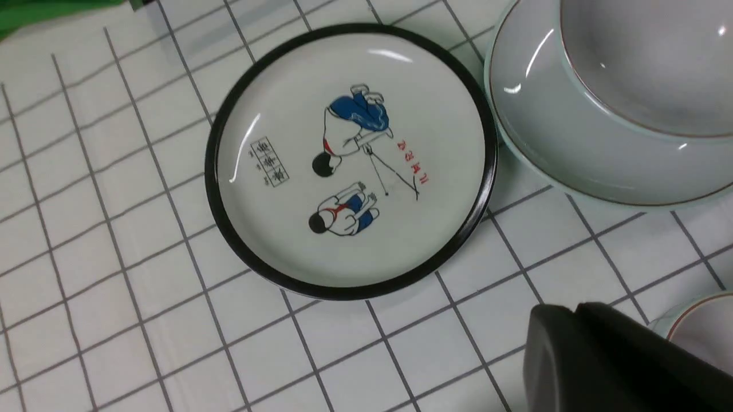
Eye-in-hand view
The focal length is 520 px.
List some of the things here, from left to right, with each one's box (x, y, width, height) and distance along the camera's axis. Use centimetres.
- white plate with black rim: [205, 24, 292, 276]; 34.5 cm
- white bowl: [484, 0, 249, 208]; 33.3 cm
- white cup: [649, 291, 84, 84]; 29.6 cm

